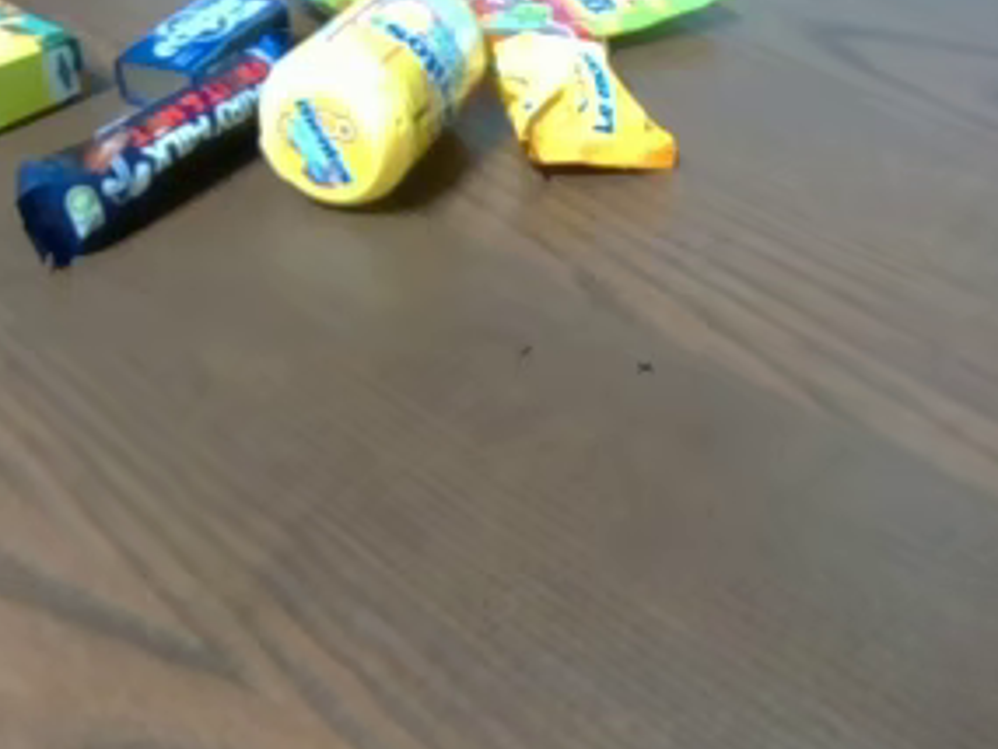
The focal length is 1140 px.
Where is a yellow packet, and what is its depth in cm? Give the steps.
Position in the image: (579, 117)
Opposite edges: (583, 40), (583, 162)
Apparent size = 162 − 40 = 122 px
Physical size ≈ 4.8 cm
Distance = focal length × physical size ÷ apparent size = 1140 × 4.8 ÷ 122 = 44.9 cm
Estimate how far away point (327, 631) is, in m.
0.285
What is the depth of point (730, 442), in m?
0.333
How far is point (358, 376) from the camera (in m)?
0.353
